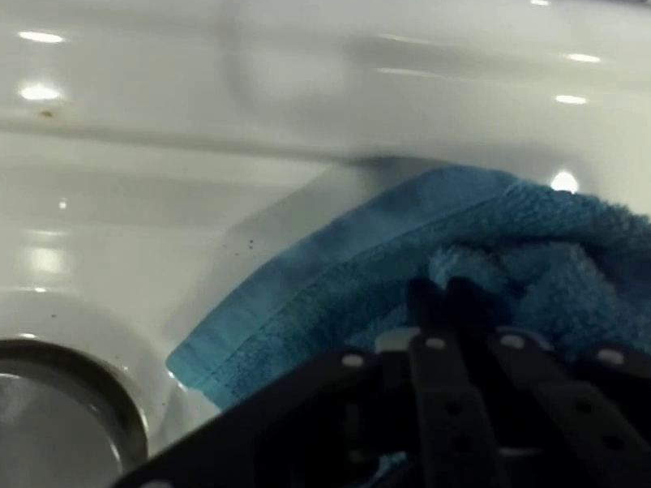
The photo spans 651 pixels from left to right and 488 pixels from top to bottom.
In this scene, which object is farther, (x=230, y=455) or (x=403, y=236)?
(x=403, y=236)

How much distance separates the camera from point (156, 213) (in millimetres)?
188

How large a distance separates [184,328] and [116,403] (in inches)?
1.23

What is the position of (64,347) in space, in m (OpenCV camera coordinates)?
(-0.085, 0.034, 0.194)

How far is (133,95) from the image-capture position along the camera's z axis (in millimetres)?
169

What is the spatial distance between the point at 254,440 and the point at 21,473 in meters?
0.122

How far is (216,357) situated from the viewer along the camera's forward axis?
0.179 metres

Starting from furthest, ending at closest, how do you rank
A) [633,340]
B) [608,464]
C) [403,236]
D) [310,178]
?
[310,178] → [403,236] → [633,340] → [608,464]

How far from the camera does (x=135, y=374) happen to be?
200 millimetres

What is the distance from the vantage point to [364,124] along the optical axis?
0.178 m

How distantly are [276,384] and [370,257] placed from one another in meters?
0.060

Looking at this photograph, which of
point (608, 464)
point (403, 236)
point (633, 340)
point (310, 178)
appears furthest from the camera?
point (310, 178)

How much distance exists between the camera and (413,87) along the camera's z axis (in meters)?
0.176

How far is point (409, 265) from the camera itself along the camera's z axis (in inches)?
6.49

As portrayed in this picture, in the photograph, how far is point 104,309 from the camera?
19.5 centimetres

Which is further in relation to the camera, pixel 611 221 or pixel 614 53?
pixel 614 53

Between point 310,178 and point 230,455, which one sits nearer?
point 230,455

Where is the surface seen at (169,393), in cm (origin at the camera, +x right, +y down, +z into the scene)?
(-5.3, 5.1, 20.3)

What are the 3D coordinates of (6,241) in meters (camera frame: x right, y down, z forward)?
(-0.099, -0.001, 0.187)

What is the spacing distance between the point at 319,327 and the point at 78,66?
0.325ft

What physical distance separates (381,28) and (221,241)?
0.081 meters

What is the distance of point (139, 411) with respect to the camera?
0.201 m
